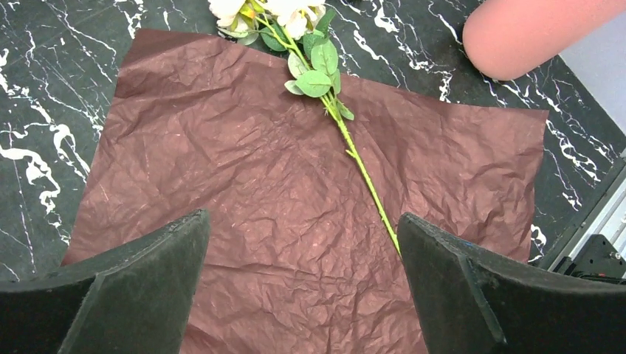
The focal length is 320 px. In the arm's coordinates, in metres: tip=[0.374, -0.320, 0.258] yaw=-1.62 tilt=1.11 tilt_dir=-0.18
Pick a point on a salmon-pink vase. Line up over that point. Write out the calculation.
Salmon-pink vase: pixel (518, 31)
Spot straight below the gripper: (256, 236)
Error right in the picture ≈ 0.318 m
Error up in the picture ≈ 0.259 m
Picture right, in the arm's axes = (cos(yaw), sin(yaw)) = (cos(-1.62), sin(-1.62)) = (-0.049, -0.999)
Picture up, in the arm's axes = (-sin(yaw), cos(yaw)) = (0.999, -0.049)
Move = error right · picture right + error up · picture up = 0.318 · (-0.049, -0.999) + 0.259 · (0.999, -0.049) = (0.243, -0.330) m
New position = tip + move = (0.374, -0.320) + (0.243, -0.330) = (0.617, -0.650) m
Distance to move = √(0.243² + (-0.330)²) = 0.410 m
Lined up before moving (within 0.02 m)? 0.410 ≥ 0.02, so no
